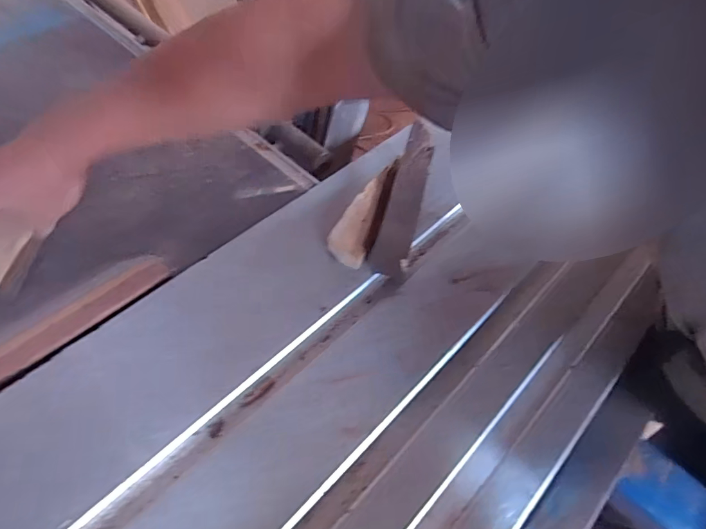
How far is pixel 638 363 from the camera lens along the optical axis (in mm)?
405

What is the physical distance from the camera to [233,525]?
31.8 cm

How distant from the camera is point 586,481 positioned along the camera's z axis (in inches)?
13.94

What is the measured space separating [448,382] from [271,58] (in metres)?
0.304

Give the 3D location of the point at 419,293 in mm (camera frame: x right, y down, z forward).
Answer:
(68, 30, 443)

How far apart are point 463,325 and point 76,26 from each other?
0.755m

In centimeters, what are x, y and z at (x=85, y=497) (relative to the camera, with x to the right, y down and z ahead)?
(-20.3, 17.7, 33.0)

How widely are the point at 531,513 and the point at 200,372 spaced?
29.5 centimetres

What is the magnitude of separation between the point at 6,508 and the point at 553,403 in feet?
1.455

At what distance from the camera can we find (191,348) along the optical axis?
39.9 cm

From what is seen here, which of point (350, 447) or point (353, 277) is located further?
point (353, 277)

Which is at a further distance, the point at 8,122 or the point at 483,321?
the point at 8,122

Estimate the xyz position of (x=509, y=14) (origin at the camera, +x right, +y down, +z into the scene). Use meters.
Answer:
(0.079, -0.126, 0.219)

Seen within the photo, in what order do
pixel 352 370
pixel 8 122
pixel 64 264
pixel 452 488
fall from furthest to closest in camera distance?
pixel 8 122
pixel 64 264
pixel 352 370
pixel 452 488

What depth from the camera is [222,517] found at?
1.048ft

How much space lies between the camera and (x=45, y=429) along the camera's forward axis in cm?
35.8

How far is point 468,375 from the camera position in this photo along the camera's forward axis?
40.2cm

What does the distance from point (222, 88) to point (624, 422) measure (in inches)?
16.78

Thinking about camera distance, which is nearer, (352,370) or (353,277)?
(352,370)

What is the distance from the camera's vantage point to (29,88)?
601 mm

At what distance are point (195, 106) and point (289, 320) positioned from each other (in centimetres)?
20.6

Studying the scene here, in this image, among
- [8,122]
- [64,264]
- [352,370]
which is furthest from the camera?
[8,122]

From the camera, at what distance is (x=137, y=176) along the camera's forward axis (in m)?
0.520
